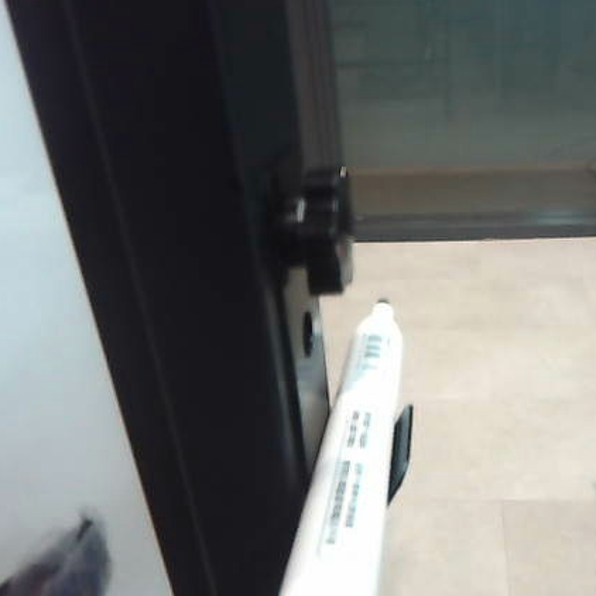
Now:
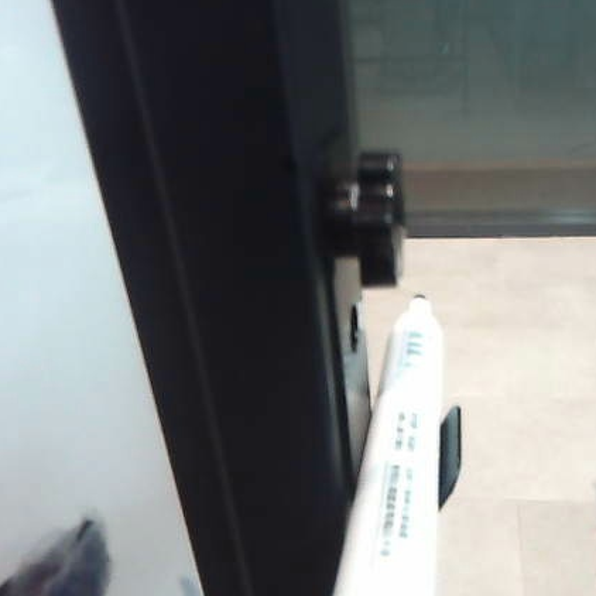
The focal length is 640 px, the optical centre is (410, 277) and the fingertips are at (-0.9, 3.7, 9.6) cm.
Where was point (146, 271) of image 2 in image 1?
[107, 283]
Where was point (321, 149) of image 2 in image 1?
[266, 169]
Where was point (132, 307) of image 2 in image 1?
[95, 318]
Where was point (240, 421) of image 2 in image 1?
[199, 422]
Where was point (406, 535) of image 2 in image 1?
[351, 525]
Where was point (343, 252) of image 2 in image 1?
[292, 262]
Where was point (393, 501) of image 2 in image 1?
[342, 494]
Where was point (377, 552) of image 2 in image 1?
[324, 541]
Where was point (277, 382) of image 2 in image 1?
[232, 384]
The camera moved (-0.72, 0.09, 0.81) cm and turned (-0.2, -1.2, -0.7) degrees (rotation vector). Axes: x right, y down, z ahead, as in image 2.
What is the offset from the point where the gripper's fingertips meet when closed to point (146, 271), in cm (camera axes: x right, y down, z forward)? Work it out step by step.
Match in image 1: (107, 283)
Lens distortion: small
Corrected for the turn = (107, 283) rotated by (0.2, 1.2, 0.7) degrees = (123, 277)
Shift in x = 123 - 146 = -23 px
Pixels from centre = 123 - 410 = -287 px
Depth = (focal length * move right - pixels from centre * move ahead) / shift = (640 * (-0.72) - (-287) * 0.81) / (-23) = (-460.8 - (-232.47)) / (-23) = -228.33 / (-23) = 9.9 cm
Right of the camera = (x - centre x) * depth / focal length = (146 - 410) * 9.9 / 640 = -4.1 cm
Down from the camera = (y - centre y) * depth / focal length = (271 - 277) * 9.9 / 640 = -0.1 cm
Offset = (right, down, depth) - fingertips = (-4.1, -0.1, 9.9) - (-0.9, 3.7, 9.6) = (-3.2, -3.8, 0.3) cm
Between the fingers? no
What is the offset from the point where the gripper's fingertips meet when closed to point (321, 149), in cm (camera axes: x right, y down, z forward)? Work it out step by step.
Match in image 1: (266, 169)
Lens distortion: small
Corrected for the turn = (266, 169) rotated by (0.2, 1.2, 0.7) degrees = (281, 166)
Shift in x = 281 - 321 = -40 px
Pixels from centre = 281 - 410 = -129 px
Depth = (focal length * move right - pixels from centre * move ahead) / shift = (640 * (-0.72) - (-129) * 0.81) / (-40) = (-460.8 - (-104.49)) / (-40) = -356.31 / (-40) = 8.9 cm
Right of the camera = (x - centre x) * depth / focal length = (321 - 410) * 8.9 / 640 = -1.2 cm
Down from the camera = (y - centre y) * depth / focal length = (149 - 277) * 8.9 / 640 = -1.8 cm
Offset = (right, down, depth) - fingertips = (-1.2, -1.8, 8.9) - (-0.9, 3.7, 9.6) = (-0.3, -5.5, -0.7) cm
Between the fingers? no
